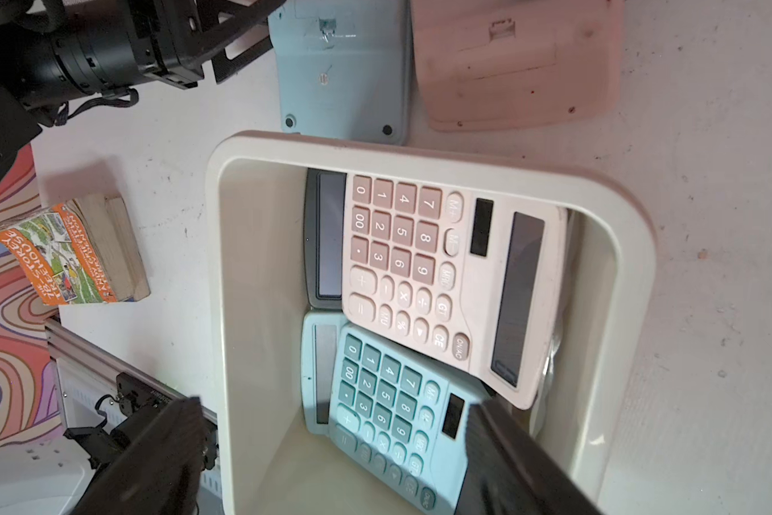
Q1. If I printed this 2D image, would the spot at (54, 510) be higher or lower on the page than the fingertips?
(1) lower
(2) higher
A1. 1

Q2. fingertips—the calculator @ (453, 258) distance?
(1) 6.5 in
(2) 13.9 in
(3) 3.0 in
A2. 1

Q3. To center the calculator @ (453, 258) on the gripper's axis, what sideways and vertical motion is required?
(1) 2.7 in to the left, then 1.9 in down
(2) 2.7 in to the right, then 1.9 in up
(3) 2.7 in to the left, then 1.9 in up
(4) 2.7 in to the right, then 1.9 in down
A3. 4

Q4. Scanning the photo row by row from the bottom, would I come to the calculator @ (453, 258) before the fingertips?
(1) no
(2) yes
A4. 1

